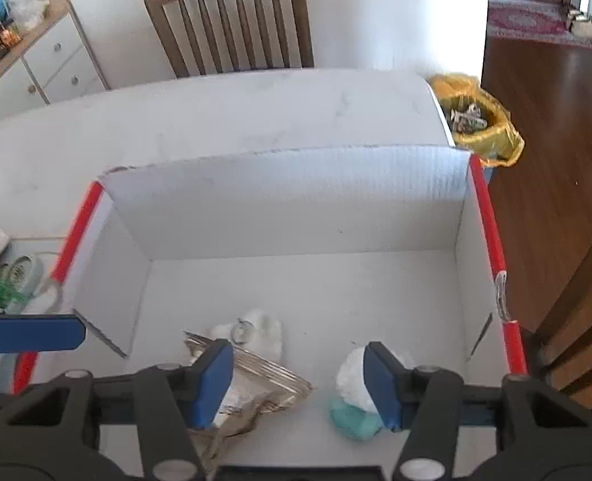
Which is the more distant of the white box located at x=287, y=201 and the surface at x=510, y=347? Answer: white box located at x=287, y=201
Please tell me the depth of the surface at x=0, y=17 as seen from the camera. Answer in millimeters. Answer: 966
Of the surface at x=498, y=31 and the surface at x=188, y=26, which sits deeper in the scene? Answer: surface at x=498, y=31
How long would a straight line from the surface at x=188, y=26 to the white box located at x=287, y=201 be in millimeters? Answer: 1053
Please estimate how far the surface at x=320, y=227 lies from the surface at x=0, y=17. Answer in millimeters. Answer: 1379
